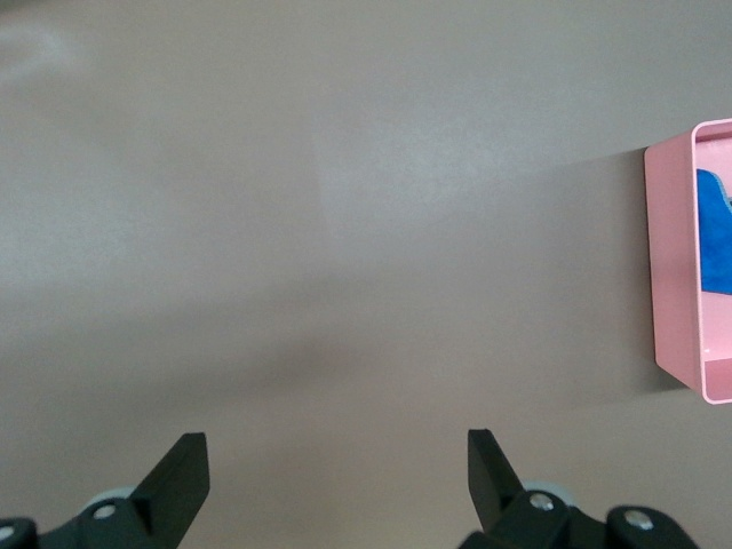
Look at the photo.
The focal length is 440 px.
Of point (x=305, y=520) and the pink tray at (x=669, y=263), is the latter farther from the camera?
no
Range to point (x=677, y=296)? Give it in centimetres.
53.7 cm
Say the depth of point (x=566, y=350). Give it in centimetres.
60.7 cm
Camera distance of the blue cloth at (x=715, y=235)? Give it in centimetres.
55.6 cm
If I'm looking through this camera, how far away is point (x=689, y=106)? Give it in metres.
0.564 m
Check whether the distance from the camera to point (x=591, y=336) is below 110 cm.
yes
